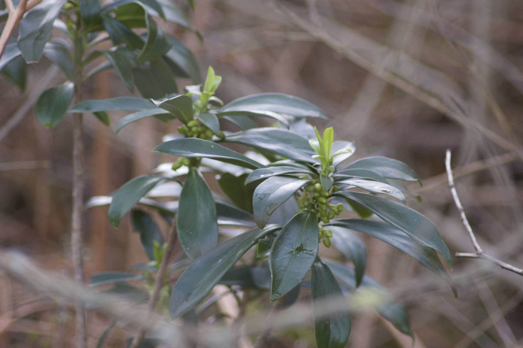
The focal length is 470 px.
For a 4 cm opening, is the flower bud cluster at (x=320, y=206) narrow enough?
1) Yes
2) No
1)

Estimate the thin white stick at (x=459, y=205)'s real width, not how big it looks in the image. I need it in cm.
0.4 cm

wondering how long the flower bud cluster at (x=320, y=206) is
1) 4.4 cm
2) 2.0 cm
1)

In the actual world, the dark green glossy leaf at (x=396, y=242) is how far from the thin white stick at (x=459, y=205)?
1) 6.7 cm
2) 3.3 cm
1)

